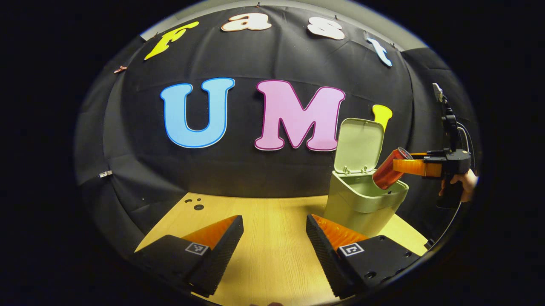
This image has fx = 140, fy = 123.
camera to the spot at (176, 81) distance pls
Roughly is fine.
about 37 centimetres

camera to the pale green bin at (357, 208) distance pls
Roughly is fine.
about 24 centimetres

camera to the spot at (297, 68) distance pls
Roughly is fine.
about 42 centimetres

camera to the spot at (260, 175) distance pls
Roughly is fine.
about 58 centimetres

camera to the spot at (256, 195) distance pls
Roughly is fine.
about 63 centimetres

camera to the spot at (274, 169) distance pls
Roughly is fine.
about 57 centimetres

